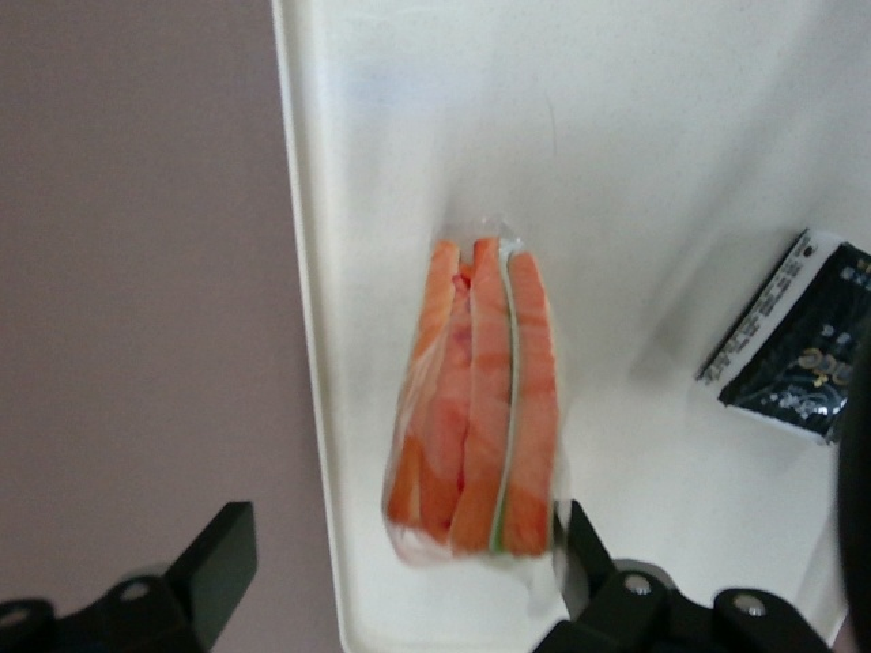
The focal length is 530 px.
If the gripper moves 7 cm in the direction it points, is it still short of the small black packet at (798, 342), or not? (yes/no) no
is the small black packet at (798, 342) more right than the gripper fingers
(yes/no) yes
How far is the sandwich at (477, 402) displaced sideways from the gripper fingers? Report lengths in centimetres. Roughly 2.0 cm right for the sandwich at (477, 402).
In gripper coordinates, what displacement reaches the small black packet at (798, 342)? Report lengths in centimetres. Go 14.0 cm right, 4.3 cm up and 4.2 cm forward.
